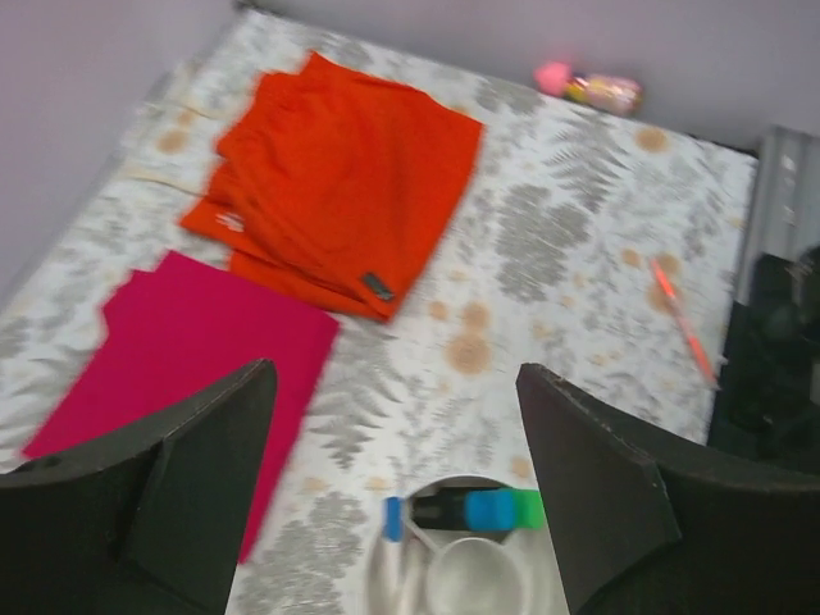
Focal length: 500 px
Which of the orange cloth at 342,176 or the blue cap at 488,509 could be photographed in full against the smaller backdrop?
Options: the orange cloth | the blue cap
Answer: the blue cap
Suppose someone pokes the magenta cloth at 186,320 so it slides left in the picture; does it go toward the centre or away from the centre of the frame?
Options: toward the centre | away from the centre
Answer: away from the centre
